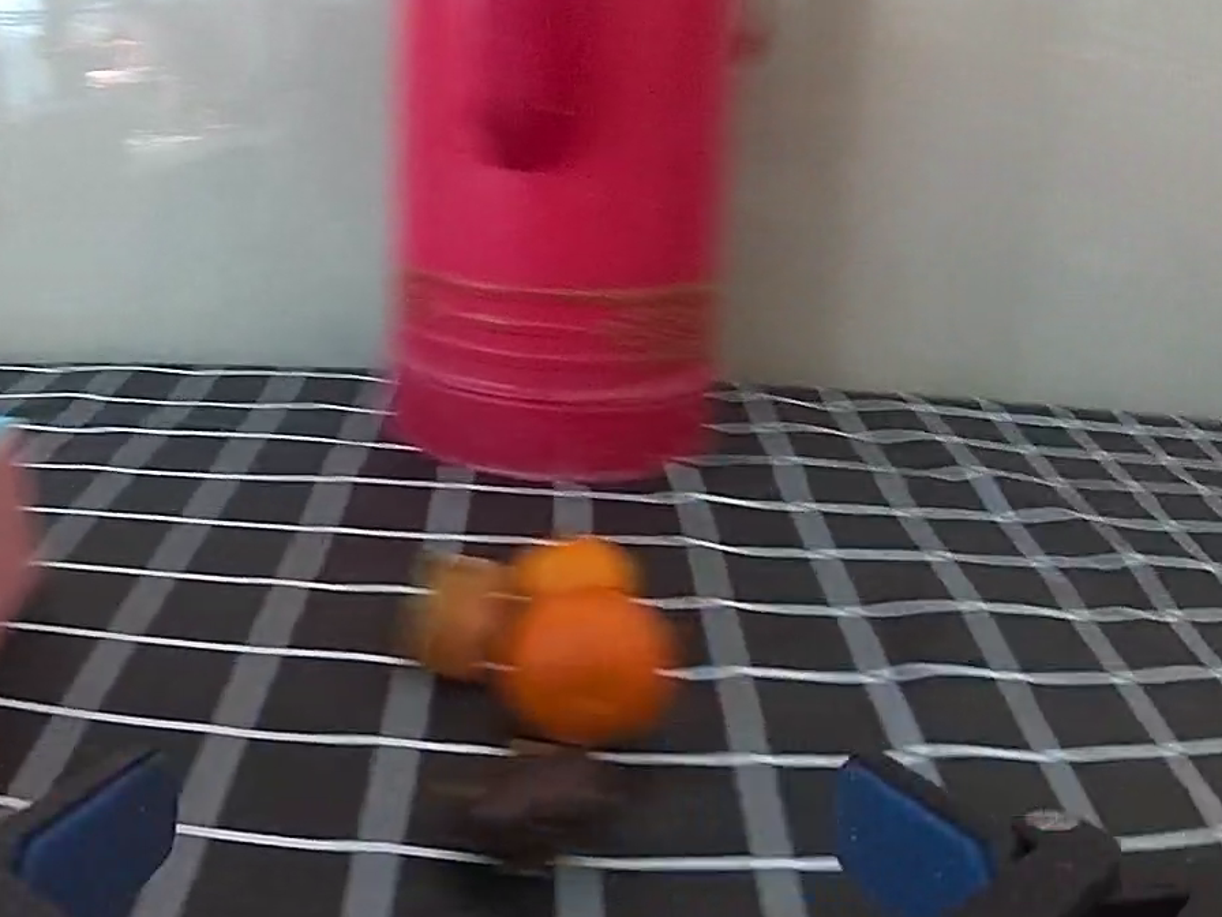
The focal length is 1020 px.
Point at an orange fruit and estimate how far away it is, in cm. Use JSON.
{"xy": [588, 661], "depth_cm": 24.7}
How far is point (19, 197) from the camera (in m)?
0.51
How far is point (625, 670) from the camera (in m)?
0.25
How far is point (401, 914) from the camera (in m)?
0.21
